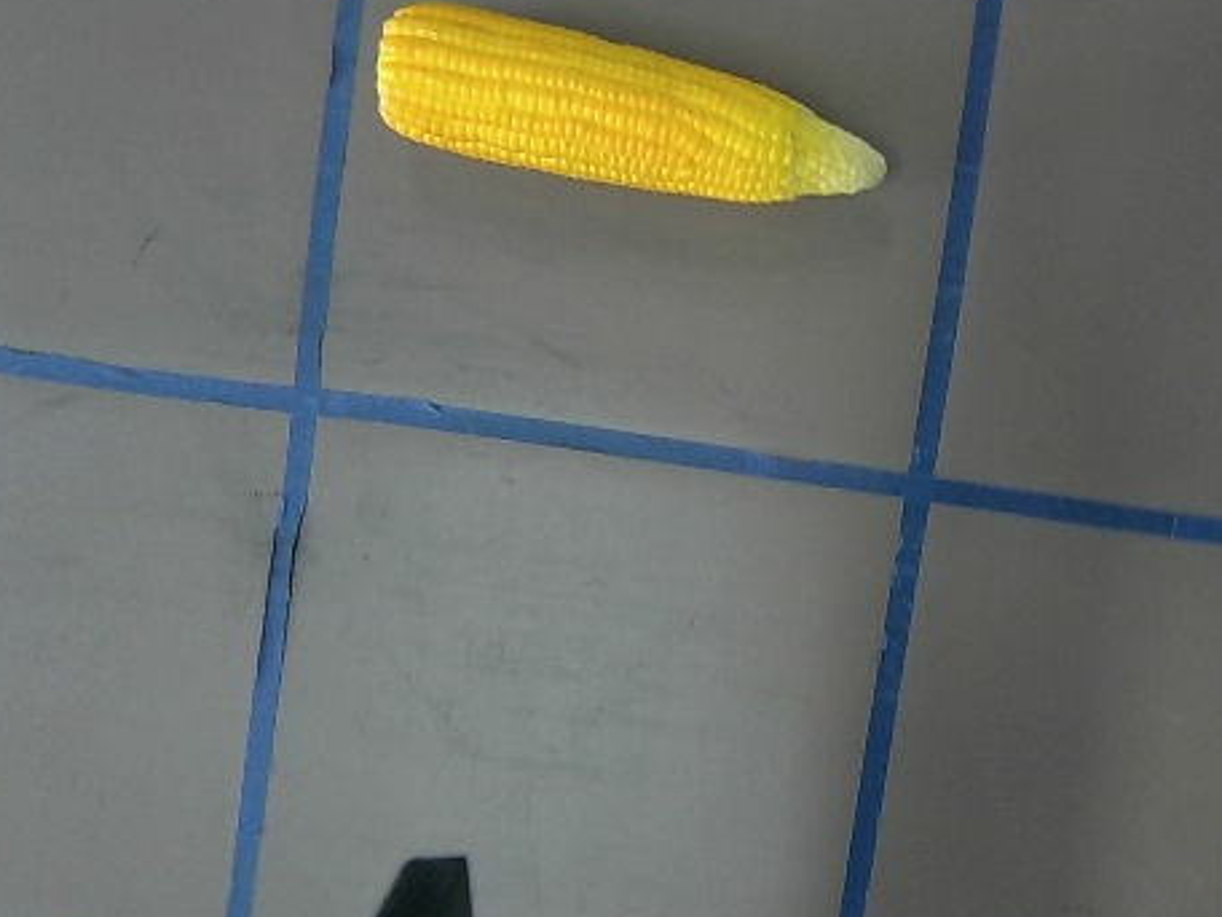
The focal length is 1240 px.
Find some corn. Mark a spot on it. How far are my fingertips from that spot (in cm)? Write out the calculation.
Where the fingertips would meet: pixel (839, 881), depth ≈ 16.0 cm
Corn: pixel (507, 89), depth ≈ 43.1 cm
Ahead = object depth − fingertip depth = 43.1 − 16.0 = 27.1 cm
Right of the fingertips ≈ -9.5 cm
Down from the fingertips ≈ -17.7 cm
Distance = √(ahead² + right² + down²) = √(27.1² + (-9.5)² + (-17.7)²) = 33.7 cm
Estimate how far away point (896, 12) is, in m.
0.47
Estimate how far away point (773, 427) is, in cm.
47.9
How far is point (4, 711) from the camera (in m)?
0.50
